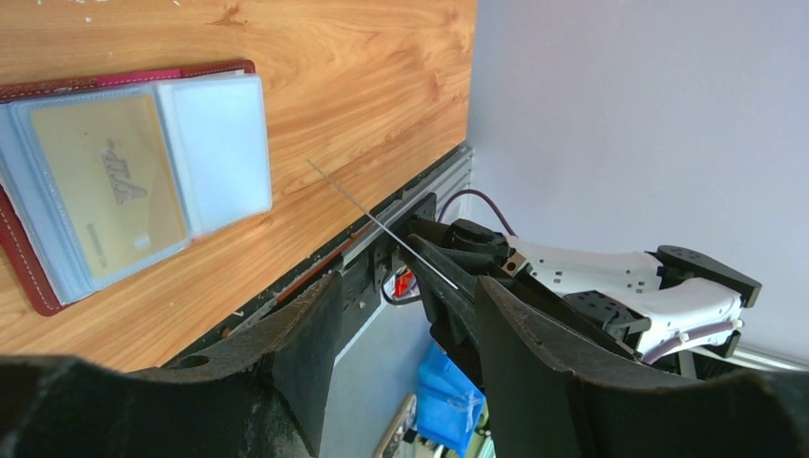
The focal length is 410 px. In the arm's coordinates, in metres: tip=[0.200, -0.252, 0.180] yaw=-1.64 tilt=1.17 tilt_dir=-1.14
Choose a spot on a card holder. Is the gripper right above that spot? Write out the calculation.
Card holder: pixel (135, 161)
Going straight down, the gripper lands at: (123, 205)
Error right in the picture: about 0.012 m
Error up in the picture: about 0.021 m
Picture right, in the arm's axes = (cos(yaw), sin(yaw)) = (cos(-1.64), sin(-1.64)) = (-0.069, -0.998)
Picture up, in the arm's axes = (-sin(yaw), cos(yaw)) = (0.998, -0.069)
Move = error right * picture right + error up * picture up = 0.012 * (-0.069, -0.998) + 0.021 * (0.998, -0.069) = (0.020, -0.013) m
New position = tip + move = (0.200, -0.252) + (0.020, -0.013) = (0.220, -0.265) m
Length of the move = sqrt(0.020^2 + (-0.013)^2) = 0.024 m
Lined up (within 0.02 m)? 0.024 >= 0.02, so no
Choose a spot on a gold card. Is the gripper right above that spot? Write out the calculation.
Gold card: pixel (102, 142)
Going straight down, the gripper lands at: (123, 205)
Error right in the picture: about -0.001 m
Error up in the picture: about 0.033 m
Picture right, in the arm's axes = (cos(yaw), sin(yaw)) = (cos(-1.64), sin(-1.64)) = (-0.069, -0.998)
Picture up, in the arm's axes = (-sin(yaw), cos(yaw)) = (0.998, -0.069)
Move = error right * picture right + error up * picture up = -0.001 * (-0.069, -0.998) + 0.033 * (0.998, -0.069) = (0.033, -0.001) m
New position = tip + move = (0.200, -0.252) + (0.033, -0.001) = (0.233, -0.253) m
Length of the move = sqrt(0.033^2 + (-0.001)^2) = 0.033 m
Lined up (within 0.02 m)? 0.033 >= 0.02, so no
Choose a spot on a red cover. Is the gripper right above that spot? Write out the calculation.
Red cover: pixel (24, 260)
Going straight down, the gripper lands at: (123, 205)
Error right in the picture: about -0.045 m
Error up in the picture: about -0.011 m
Picture right, in the arm's axes = (cos(yaw), sin(yaw)) = (cos(-1.64), sin(-1.64)) = (-0.069, -0.998)
Picture up, in the arm's axes = (-sin(yaw), cos(yaw)) = (0.998, -0.069)
Move = error right * picture right + error up * picture up = -0.045 * (-0.069, -0.998) + (-0.011) * (0.998, -0.069) = (-0.008, 0.046) m
New position = tip + move = (0.200, -0.252) + (-0.008, 0.046) = (0.192, -0.206) m
Length of the move = sqrt((-0.008)^2 + 0.046^2) = 0.047 m
Lined up (within 0.02 m)? 0.047 >= 0.02, so no
